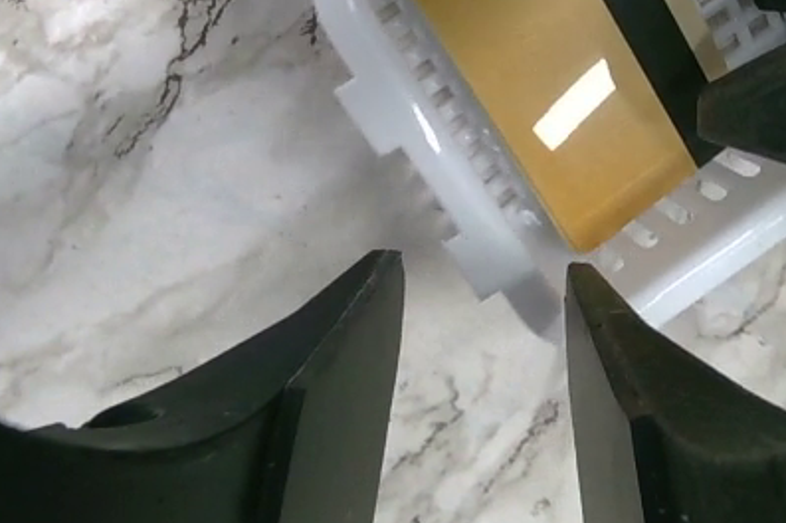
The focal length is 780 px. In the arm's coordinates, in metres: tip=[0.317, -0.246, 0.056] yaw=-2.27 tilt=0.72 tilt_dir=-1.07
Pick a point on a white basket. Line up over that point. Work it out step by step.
White basket: pixel (410, 102)
Going straight down, the gripper lands at: (476, 283)
Gap right in the image: about -0.012 m
Gap up in the image: about 0.037 m
Image right, in the arm's axes = (cos(yaw), sin(yaw)) = (cos(-2.27), sin(-2.27)) = (-0.644, -0.765)
Image up, in the arm's axes = (-sin(yaw), cos(yaw)) = (0.765, -0.644)
Move = gap right * image right + gap up * image up = -0.012 * (-0.644, -0.765) + 0.037 * (0.765, -0.644) = (0.036, -0.015) m
New position = tip + move = (0.317, -0.246) + (0.036, -0.015) = (0.353, -0.261) m
Distance to move = sqrt(0.036^2 + (-0.015)^2) = 0.039 m
Lined up before the move (within 0.02 m)? 0.039 >= 0.02, so no
